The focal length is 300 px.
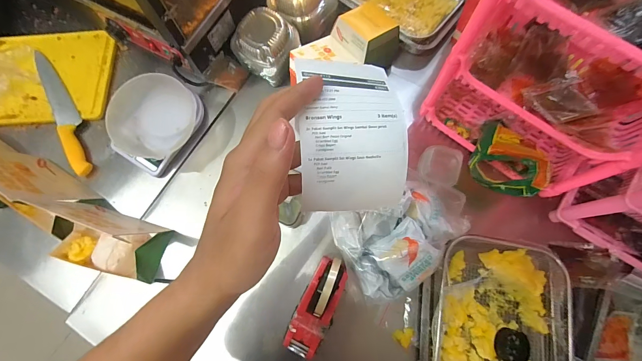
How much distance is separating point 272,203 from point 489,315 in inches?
22.02

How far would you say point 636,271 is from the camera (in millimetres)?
528

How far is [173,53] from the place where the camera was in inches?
25.12

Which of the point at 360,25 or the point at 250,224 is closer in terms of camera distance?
the point at 250,224

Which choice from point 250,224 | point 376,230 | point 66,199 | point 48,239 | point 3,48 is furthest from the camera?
point 3,48

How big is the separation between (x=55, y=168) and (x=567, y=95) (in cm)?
97.5

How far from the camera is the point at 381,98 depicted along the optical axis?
0.740 feet

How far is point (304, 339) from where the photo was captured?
1.608 feet

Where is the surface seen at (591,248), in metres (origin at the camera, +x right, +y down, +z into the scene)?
(0.503, 0.127, 0.560)

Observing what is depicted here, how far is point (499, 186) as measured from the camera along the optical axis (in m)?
0.553

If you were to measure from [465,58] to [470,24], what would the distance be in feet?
0.176

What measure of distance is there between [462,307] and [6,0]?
1.296 meters

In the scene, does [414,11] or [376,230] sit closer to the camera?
[376,230]

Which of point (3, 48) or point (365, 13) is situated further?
point (3, 48)

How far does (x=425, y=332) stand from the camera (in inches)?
21.02

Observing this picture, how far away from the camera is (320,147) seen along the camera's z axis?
211 mm

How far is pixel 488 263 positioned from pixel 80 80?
3.183ft

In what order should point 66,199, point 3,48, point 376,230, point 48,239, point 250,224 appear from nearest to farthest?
point 250,224, point 376,230, point 66,199, point 48,239, point 3,48

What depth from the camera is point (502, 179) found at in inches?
24.38

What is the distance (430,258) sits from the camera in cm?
45.7

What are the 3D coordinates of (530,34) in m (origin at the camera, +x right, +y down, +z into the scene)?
(0.331, -0.231, 0.476)

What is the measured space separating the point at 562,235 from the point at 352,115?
63.1 cm

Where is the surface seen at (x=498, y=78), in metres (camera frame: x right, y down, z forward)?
(0.299, -0.172, 0.507)
